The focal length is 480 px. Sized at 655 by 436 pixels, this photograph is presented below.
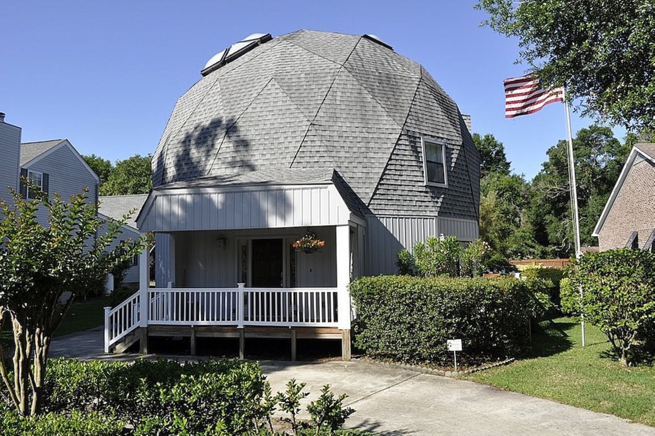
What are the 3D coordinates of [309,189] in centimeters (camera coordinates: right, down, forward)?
(-40, -62, 1059)

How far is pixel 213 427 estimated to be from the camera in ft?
15.5

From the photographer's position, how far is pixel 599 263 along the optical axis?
9.04 m

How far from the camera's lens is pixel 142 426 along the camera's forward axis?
14.7 feet

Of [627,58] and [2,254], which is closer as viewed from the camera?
[2,254]

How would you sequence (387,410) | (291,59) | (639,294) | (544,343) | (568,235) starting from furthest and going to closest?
(568,235), (291,59), (544,343), (639,294), (387,410)

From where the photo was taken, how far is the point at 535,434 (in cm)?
569

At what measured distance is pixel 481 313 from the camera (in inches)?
378

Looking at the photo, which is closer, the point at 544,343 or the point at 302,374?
the point at 302,374

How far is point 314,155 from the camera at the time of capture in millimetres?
13875

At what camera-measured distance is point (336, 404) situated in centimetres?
458

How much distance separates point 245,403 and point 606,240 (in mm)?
24993

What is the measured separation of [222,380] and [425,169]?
11098 millimetres

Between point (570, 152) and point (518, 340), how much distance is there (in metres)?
5.36

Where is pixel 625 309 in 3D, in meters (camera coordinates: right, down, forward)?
(5.39, 1.65, 8.72)

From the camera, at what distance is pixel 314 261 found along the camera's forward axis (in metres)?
13.8

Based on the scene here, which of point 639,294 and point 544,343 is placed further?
point 544,343

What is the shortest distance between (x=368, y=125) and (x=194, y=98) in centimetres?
664

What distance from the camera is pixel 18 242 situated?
14.3 feet

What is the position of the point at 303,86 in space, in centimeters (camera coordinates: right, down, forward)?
(-75, -413, 1512)

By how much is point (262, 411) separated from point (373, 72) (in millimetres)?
13346

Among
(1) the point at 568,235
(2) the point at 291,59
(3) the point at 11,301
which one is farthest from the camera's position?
(1) the point at 568,235

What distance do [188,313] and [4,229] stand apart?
840 centimetres
